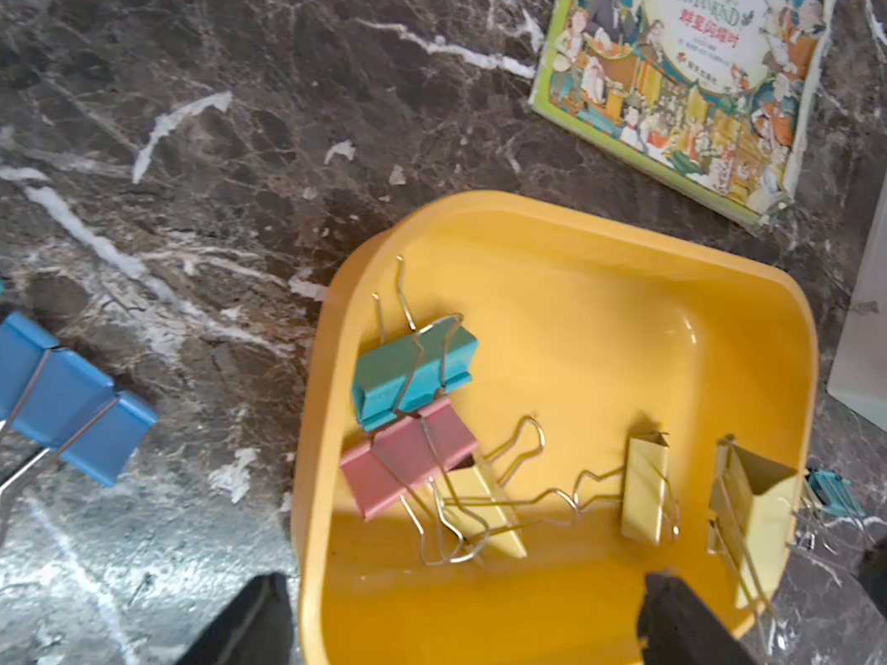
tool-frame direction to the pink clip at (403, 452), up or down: down
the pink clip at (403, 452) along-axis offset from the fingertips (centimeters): 10.7
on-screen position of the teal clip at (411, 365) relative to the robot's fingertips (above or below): above
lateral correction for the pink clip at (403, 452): left
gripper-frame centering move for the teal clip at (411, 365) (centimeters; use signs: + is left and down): [+2.0, +3.3]
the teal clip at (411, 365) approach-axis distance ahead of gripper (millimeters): 117
